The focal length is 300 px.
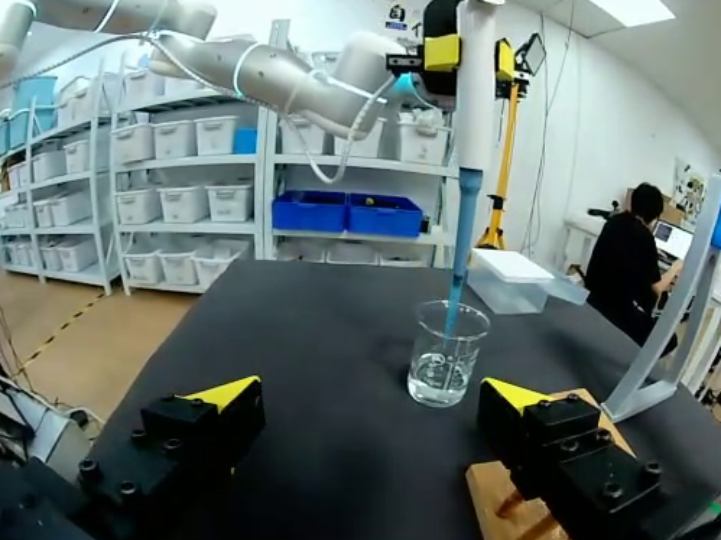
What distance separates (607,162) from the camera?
209.8 cm

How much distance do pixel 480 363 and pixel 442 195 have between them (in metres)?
1.967

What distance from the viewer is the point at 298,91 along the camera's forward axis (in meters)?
0.405

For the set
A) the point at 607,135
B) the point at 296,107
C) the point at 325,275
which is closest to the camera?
the point at 296,107

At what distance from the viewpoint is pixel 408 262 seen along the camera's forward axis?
204.4cm

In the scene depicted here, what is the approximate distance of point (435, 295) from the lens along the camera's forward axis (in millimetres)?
479

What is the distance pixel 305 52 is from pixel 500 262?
7.016ft

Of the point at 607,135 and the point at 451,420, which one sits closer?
the point at 451,420

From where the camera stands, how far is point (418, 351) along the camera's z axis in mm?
246

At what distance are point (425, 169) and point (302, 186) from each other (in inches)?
36.36

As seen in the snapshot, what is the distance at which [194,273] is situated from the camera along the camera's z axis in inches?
69.61

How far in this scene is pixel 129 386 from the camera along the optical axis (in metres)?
1.057

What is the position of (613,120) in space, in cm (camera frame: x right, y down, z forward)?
(246.1, -150.4, 194.2)

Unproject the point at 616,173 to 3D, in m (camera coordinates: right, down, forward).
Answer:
(2.537, -0.987, 2.132)

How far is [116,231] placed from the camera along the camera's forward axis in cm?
164.5

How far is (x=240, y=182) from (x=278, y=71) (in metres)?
1.846

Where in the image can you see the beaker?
(447, 354)

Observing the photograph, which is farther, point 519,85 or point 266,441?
point 519,85
